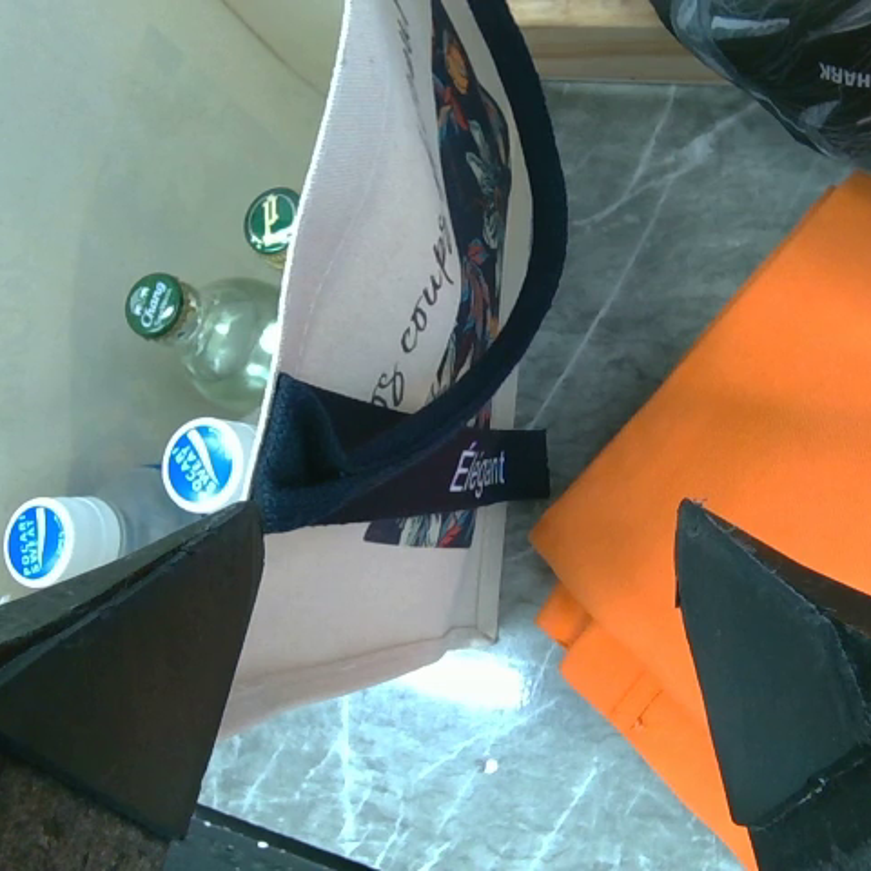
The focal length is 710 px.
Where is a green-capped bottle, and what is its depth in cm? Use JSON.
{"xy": [271, 213], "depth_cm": 24.9}
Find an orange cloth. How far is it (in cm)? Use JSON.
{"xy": [861, 412], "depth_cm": 32.4}
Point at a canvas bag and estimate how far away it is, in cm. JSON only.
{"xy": [429, 236], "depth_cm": 22.1}
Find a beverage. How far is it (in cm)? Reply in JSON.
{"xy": [62, 536], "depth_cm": 23.1}
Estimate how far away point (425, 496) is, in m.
0.264
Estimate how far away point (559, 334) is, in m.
0.410
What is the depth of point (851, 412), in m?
0.325
